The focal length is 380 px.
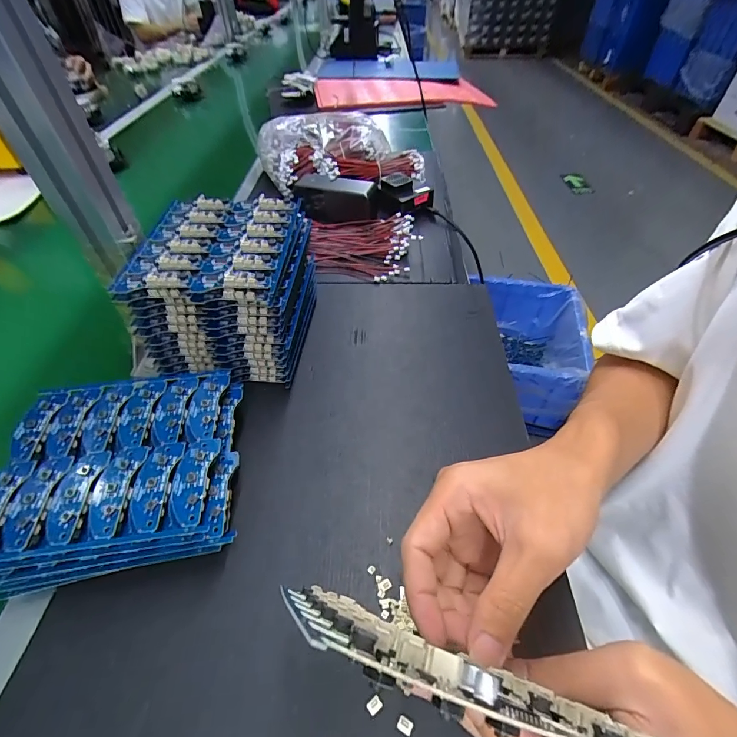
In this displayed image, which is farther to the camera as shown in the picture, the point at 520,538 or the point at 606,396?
the point at 606,396

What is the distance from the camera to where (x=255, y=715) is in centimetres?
22.8

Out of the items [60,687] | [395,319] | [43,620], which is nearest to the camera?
[60,687]

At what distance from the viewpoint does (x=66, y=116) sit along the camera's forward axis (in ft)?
0.90

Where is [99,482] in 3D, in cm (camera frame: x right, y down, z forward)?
(-18.6, 7.9, 26.4)

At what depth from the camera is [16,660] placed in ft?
0.81

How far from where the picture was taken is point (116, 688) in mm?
239

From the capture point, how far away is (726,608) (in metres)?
0.29

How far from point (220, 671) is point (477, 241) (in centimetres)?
188.8

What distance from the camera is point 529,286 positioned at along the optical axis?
1252 mm

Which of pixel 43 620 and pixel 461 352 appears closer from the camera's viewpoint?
pixel 43 620

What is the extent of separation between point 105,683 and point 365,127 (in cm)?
78.7

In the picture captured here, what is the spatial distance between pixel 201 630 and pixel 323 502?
11.5cm

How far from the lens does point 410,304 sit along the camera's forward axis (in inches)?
19.11

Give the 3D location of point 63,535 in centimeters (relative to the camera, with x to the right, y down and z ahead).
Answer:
(-19.4, 10.6, 24.2)

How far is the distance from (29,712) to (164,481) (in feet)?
0.49

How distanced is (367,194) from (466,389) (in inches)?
14.25

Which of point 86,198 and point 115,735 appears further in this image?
point 86,198

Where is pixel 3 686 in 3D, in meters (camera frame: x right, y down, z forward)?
(-0.228, 0.199, 0.238)

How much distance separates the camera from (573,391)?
102.3 centimetres

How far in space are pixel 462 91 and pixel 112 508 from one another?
1.30 metres

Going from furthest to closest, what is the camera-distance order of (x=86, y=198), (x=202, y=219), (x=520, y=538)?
1. (x=202, y=219)
2. (x=86, y=198)
3. (x=520, y=538)

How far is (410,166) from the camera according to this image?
658 millimetres
